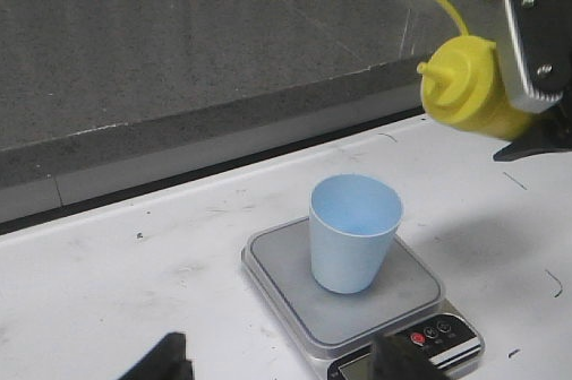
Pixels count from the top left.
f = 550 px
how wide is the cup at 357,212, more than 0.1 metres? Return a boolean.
false
